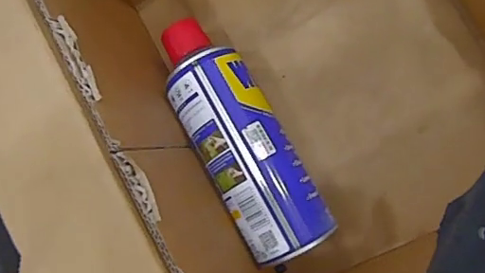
Input: Scanning this photo from bottom to top, which do you reach first, the red cap near 181,39 or the spray can near 269,195?
Output: the spray can
Input: Exchanging the red cap near 181,39 with the spray can near 269,195, does the spray can near 269,195 travel toward the image's right or left side?
Output: left
Input: Pushing a blind up over this picture from the bottom, which disappears first: the spray can near 269,195 or the red cap near 181,39?
Output: the spray can
Input: If x runs from the photo's left edge rightward, is the red cap near 181,39's x minus the spray can near 269,195's x positive?
Output: no
